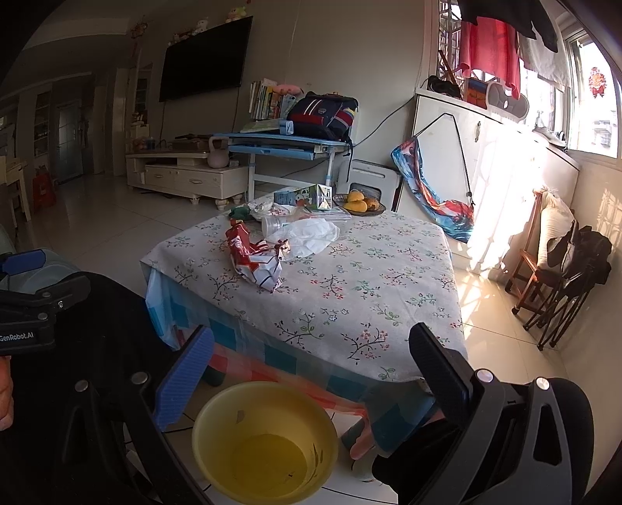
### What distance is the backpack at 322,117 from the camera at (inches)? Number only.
41.2

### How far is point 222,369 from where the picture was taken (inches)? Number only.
17.0

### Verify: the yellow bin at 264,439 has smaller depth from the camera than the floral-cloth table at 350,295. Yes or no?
no

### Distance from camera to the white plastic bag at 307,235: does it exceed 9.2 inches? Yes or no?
yes

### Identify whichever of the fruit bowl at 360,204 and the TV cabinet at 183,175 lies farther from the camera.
TV cabinet

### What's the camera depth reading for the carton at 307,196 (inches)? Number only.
16.2

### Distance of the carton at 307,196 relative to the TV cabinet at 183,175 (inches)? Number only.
67.0

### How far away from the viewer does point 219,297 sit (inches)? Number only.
12.1

